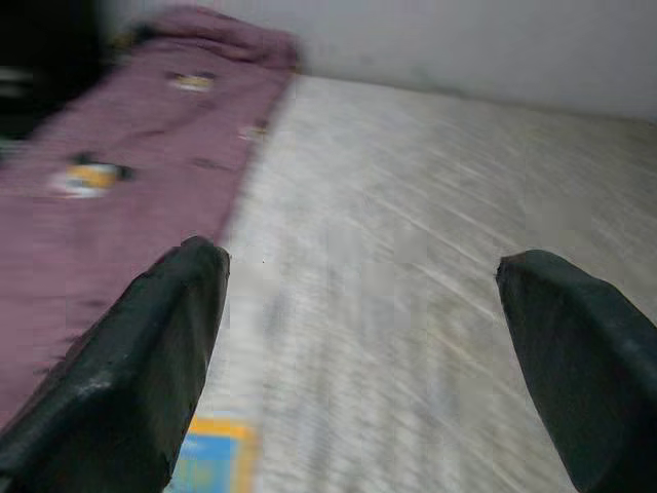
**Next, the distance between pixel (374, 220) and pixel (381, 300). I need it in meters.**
0.194 meters

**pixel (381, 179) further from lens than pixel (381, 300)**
yes

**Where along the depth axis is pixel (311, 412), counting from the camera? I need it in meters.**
0.466 meters

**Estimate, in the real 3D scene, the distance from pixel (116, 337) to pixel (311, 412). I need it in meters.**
0.443 meters

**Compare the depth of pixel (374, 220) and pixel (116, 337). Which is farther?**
pixel (374, 220)

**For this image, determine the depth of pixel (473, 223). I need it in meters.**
0.796 meters

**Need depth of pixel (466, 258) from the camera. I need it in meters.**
0.710 meters

